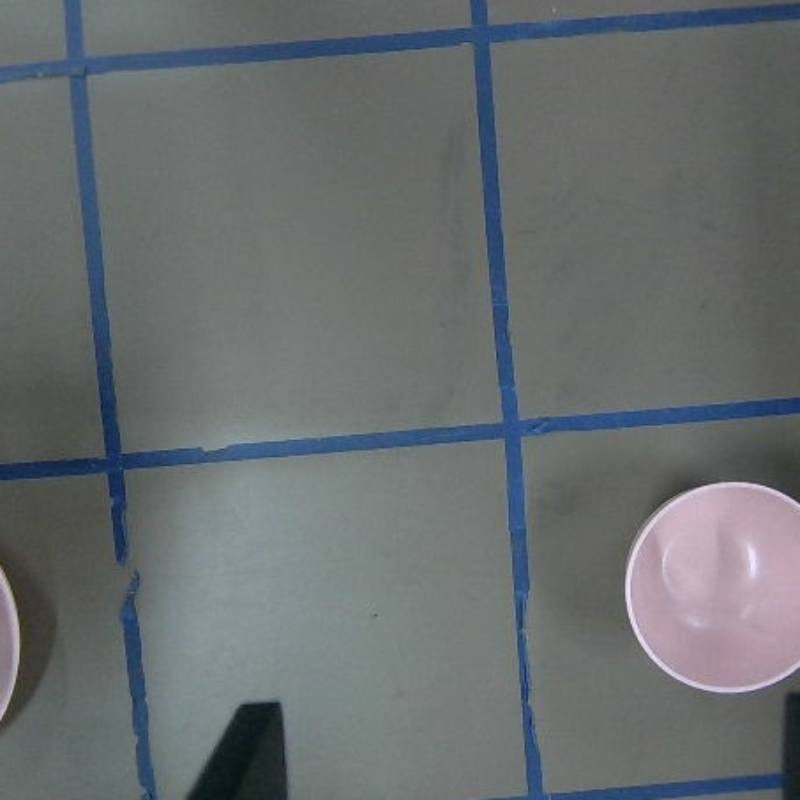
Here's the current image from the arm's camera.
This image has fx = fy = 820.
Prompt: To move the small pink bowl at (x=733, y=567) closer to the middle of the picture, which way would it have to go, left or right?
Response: Left

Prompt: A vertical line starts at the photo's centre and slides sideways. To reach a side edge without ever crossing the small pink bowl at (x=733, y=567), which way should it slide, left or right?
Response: Left

